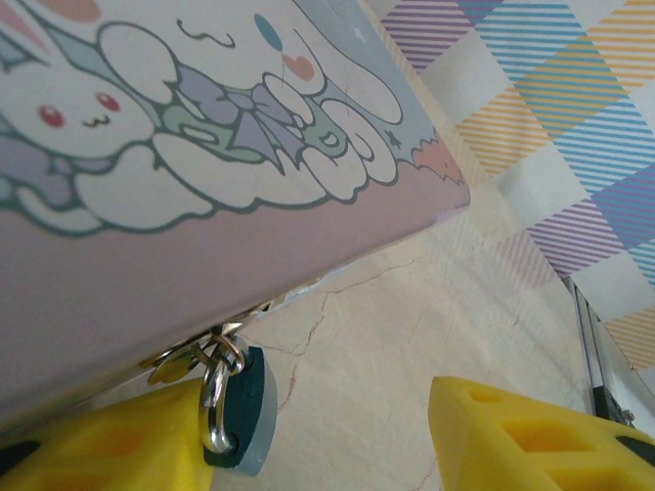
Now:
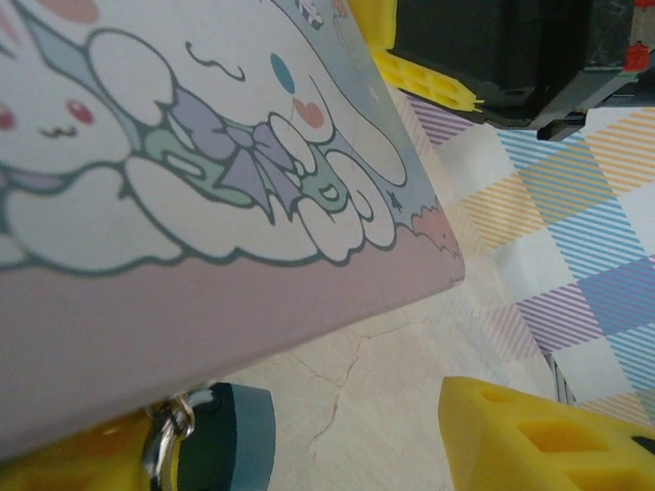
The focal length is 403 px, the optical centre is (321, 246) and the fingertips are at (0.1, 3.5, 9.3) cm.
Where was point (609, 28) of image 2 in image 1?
out of view
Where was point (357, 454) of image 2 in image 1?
[327, 430]
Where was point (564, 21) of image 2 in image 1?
out of view
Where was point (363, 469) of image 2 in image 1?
[336, 445]
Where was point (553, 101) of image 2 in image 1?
out of view
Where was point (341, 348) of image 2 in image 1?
[299, 311]
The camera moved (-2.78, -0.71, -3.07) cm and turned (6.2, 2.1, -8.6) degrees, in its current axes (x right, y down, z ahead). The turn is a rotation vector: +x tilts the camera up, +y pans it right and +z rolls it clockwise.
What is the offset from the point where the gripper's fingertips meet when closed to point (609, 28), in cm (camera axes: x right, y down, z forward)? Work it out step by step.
In image 1: out of view, so can't triangulate
Depth: about 9.4 cm
Right of the camera: about 6.8 cm
Down from the camera: about -5.2 cm
From the fingertips = (right, down, depth) - fingertips = (6.8, -5.2, 9.4) - (0.1, 3.5, 9.3) = (6.7, -8.7, 0.1) cm
Between the fingers? no
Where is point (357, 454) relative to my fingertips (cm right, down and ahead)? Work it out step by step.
In image 1: (327, 430)
Lens distortion: small
Without the rotation = (327, 430) rotated by (-6.2, -2.1, 8.6) degrees = (280, 483)
Disparity in x = 280 - 357 = -77 px
Pixels from centre = 280 - 321 = -41 px
Depth = (focal length * move right - pixels from centre * move ahead) / disparity = (403 * (-2.78) - (-41) * (-3.07)) / (-77) = (-1120.34 - 125.87) / (-77) = -1246.21 / (-77) = 16.2 cm
Right of the camera = (x - centre x) * depth / focal length = (357 - 321) * 16.2 / 403 = 1.4 cm
Down from the camera = (y - centre y) * depth / focal length = (454 - 246) * 16.2 / 403 = 8.4 cm
From the fingertips = (right, down, depth) - fingertips = (1.4, 8.4, 16.2) - (0.1, 3.5, 9.3) = (1.3, 4.9, 6.9) cm
Between the fingers? no
